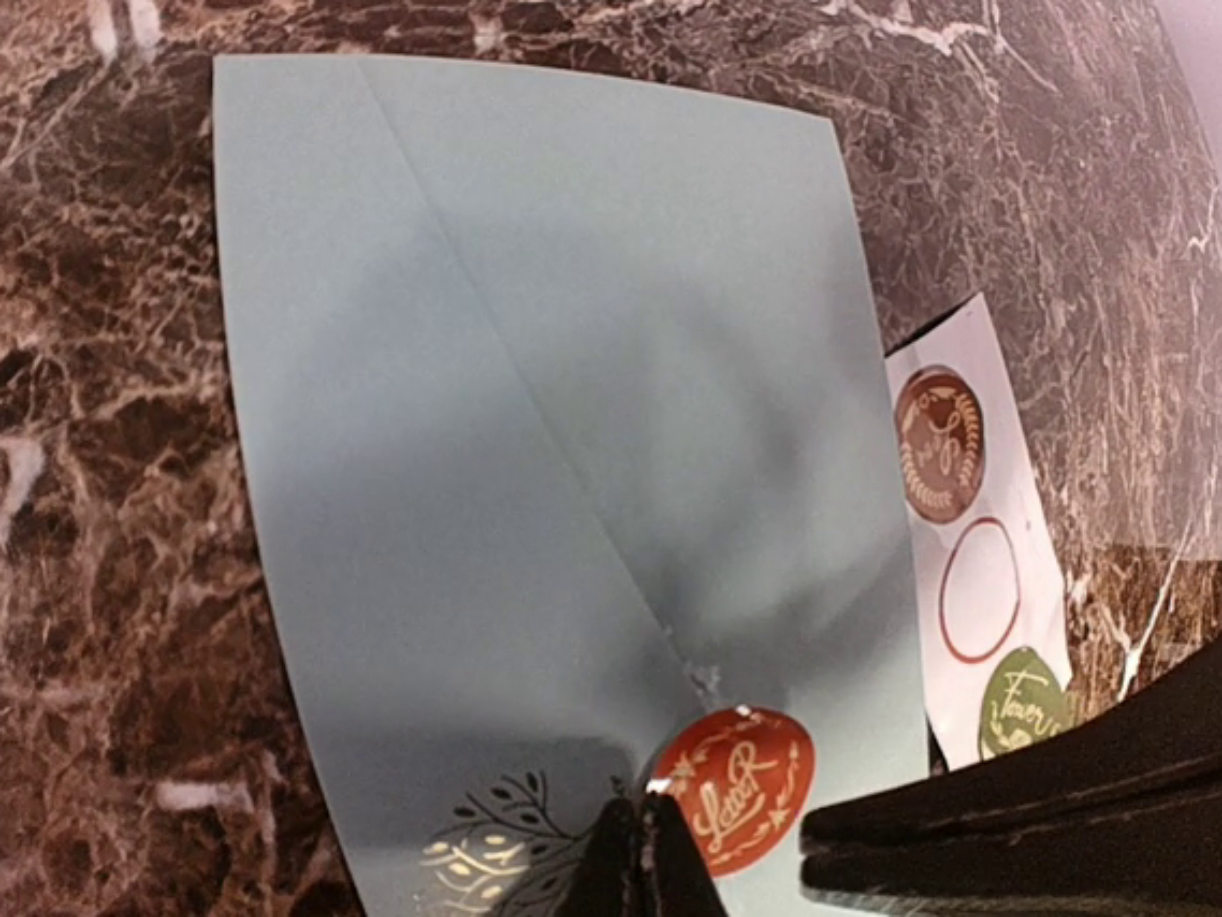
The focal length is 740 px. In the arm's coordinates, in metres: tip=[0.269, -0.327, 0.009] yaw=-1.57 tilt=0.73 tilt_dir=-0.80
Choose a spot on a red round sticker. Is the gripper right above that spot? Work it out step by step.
Red round sticker: pixel (737, 774)
Spot straight below the gripper: (639, 825)
Error right in the picture ≈ 0.017 m
Error up in the picture ≈ 0.005 m
Picture right, in the arm's axes = (cos(yaw), sin(yaw)) = (cos(-1.57), sin(-1.57)) = (0.001, -1.000)
Picture up, in the arm's axes = (-sin(yaw), cos(yaw)) = (1.000, 0.001)
Move = error right · picture right + error up · picture up = 0.017 · (0.001, -1.000) + 0.005 · (1.000, 0.001) = (0.005, -0.017) m
Target = tip + move = (0.269, -0.327) + (0.005, -0.017) = (0.274, -0.344) m
Distance to move = √(0.005² + (-0.017)²) = 0.018 m
Lined up (within 0.02 m)? 0.018 < 0.02, so yes
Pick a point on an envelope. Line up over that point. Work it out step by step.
Envelope: pixel (561, 389)
Spot straight below the gripper: (639, 825)
Error right in the picture ≈ -0.008 m
Error up in the picture ≈ 0.060 m
Picture right, in the arm's axes = (cos(yaw), sin(yaw)) = (cos(-1.57), sin(-1.57)) = (0.001, -1.000)
Picture up, in the arm's axes = (-sin(yaw), cos(yaw)) = (1.000, 0.001)
Move = error right · picture right + error up · picture up = -0.008 · (0.001, -1.000) + 0.060 · (1.000, 0.001) = (0.060, 0.008) m
Target = tip + move = (0.269, -0.327) + (0.060, 0.008) = (0.329, -0.319) m
Distance to move = √(0.060² + 0.008²) = 0.061 m
Lined up before moving (within 0.02 m)? 0.061 ≥ 0.02, so no
